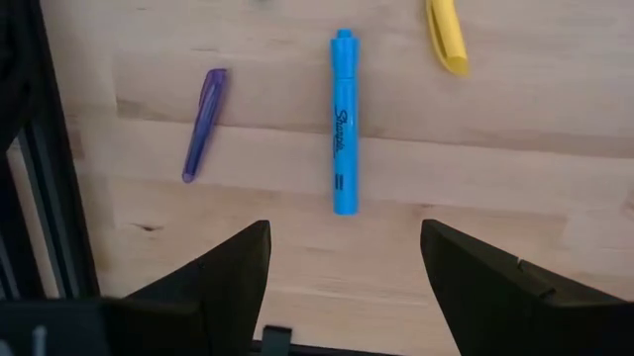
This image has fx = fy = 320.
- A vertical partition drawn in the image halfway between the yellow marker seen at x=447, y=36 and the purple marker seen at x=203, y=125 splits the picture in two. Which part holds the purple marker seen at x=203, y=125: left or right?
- left
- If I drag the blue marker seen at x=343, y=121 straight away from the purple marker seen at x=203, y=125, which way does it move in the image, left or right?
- right
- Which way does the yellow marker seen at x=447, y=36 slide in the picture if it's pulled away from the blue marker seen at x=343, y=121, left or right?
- right
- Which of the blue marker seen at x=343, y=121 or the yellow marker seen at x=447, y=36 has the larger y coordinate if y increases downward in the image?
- the blue marker
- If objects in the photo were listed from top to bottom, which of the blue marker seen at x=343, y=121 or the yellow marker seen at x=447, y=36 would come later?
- the blue marker
